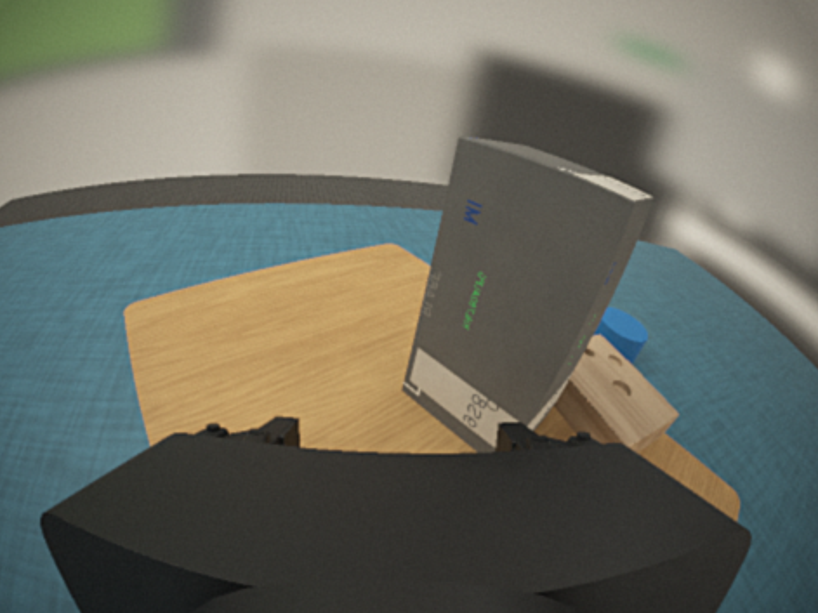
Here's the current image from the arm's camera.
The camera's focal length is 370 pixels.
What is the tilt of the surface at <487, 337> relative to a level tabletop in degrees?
90°
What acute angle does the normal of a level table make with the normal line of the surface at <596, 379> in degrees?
0°
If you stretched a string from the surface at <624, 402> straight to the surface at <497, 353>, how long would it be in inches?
4 inches
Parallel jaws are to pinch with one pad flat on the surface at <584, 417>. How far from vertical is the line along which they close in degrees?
90°
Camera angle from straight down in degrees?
58°
